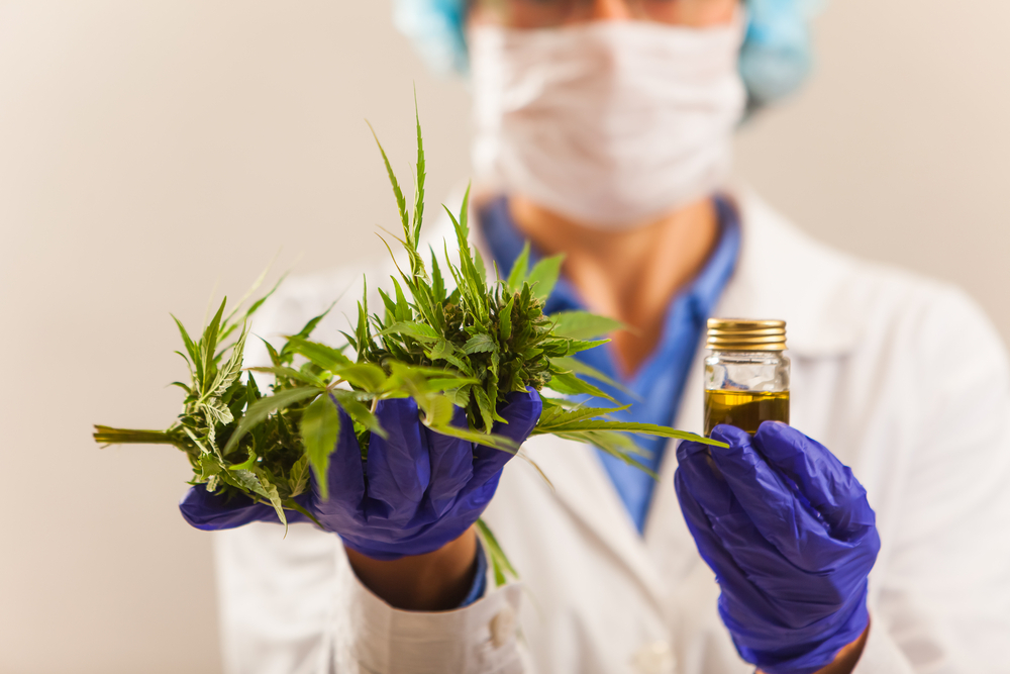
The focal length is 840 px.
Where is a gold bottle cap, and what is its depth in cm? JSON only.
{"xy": [745, 334], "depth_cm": 32.8}
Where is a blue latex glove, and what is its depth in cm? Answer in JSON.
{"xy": [394, 483], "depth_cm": 29.9}
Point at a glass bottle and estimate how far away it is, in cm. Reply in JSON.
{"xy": [745, 374], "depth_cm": 34.7}
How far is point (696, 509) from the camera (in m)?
0.373
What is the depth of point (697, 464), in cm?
35.6
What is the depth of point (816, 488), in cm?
35.1
